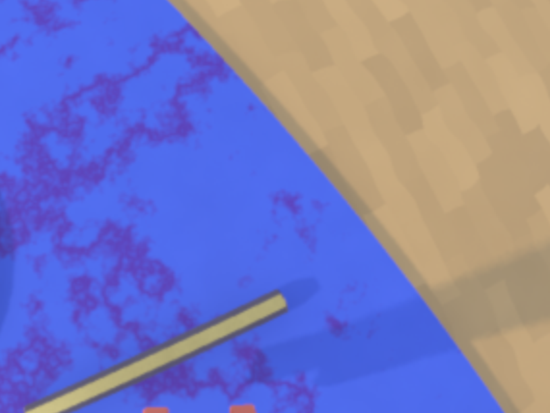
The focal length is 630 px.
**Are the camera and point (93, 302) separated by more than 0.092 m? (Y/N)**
Y.

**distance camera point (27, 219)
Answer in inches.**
7.2

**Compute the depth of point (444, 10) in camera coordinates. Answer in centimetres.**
21.2

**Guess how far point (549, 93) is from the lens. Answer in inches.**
8.3

